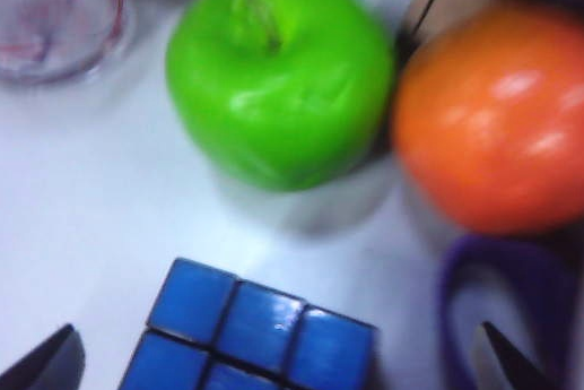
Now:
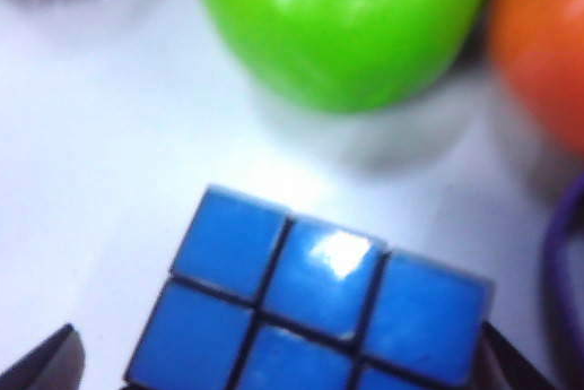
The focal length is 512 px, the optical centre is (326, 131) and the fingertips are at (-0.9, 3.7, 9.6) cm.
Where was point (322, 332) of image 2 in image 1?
[257, 367]
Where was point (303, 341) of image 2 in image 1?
[244, 374]
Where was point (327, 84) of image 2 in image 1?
[268, 172]
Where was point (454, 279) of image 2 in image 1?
[351, 327]
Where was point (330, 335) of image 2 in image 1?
[263, 369]
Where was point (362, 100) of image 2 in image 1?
[296, 182]
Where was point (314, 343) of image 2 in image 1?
[252, 375]
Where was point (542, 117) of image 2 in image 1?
[433, 195]
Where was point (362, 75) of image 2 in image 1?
[294, 166]
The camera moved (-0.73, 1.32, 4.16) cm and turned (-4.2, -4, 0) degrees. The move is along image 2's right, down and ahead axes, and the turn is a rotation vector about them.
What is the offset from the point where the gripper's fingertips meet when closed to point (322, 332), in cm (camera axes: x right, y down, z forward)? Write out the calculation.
Match in image 1: (257, 367)
Lens distortion: small
With the camera's turn undone = (257, 367) rotated by (4.2, 4, 0) degrees = (295, 321)
Shift in x = 295 − 322 = -27 px
Pixels from centre = 295 − 326 = -31 px
Depth = (focal length × move right − pixels from centre × move ahead) / shift = (512 × (-0.73) − (-31) × 4.16) / (-27) = (-373.76 − (-128.96)) / (-27) = -244.8 / (-27) = 9.1 cm
Right of the camera = (x − centre x) × depth / focal length = (322 − 326) × 9.1 / 512 = -0.1 cm
Down from the camera = (y − centre y) × depth / focal length = (332 − 131) × 9.1 / 512 = 3.6 cm
Offset = (right, down, depth) − fingertips = (-0.1, 3.6, 9.1) − (-0.9, 3.7, 9.6) = (0.8, -0.1, -0.5) cm
Between the fingers? yes
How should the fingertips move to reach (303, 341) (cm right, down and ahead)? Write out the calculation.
Match in image 1: (244, 374)
Lens distortion: small
With the camera's turn undone = (244, 374) rotated by (4.2, 4, 0) degrees = (282, 328)
Shift in x = 282 − 303 = -21 px
Pixels from centre = 282 − 326 = -44 px
Depth = (focal length × move right − pixels from centre × move ahead) / shift = (512 × (-0.73) − (-44) × 4.16) / (-21) = (-373.76 − (-183.04)) / (-21) = -190.72 / (-21) = 9.1 cm
Right of the camera = (x − centre x) × depth / focal length = (303 − 326) × 9.1 / 512 = -0.4 cm
Down from the camera = (y − centre y) × depth / focal length = (341 − 131) × 9.1 / 512 = 3.7 cm
Offset = (right, down, depth) − fingertips = (-0.4, 3.7, 9.1) − (-0.9, 3.7, 9.6) = (0.5, 0.0, -0.5) cm
Between the fingers? yes
